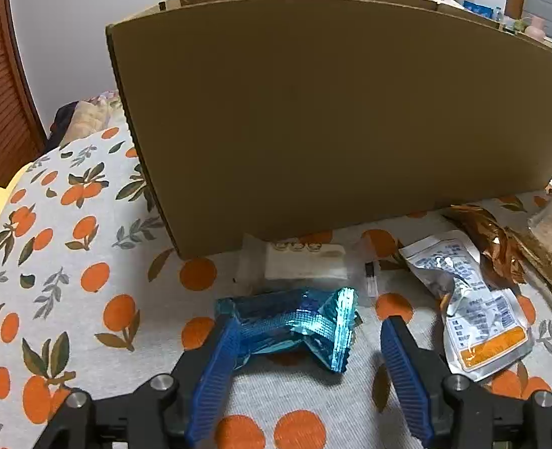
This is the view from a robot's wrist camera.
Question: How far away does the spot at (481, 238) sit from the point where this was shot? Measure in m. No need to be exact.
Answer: 0.15 m

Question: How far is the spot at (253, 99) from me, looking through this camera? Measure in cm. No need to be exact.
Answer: 11 cm

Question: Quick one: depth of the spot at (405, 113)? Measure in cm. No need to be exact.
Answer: 12 cm

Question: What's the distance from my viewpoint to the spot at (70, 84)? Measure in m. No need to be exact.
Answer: 1.51 m

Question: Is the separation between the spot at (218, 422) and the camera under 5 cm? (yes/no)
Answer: no

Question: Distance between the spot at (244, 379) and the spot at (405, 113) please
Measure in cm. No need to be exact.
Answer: 13 cm

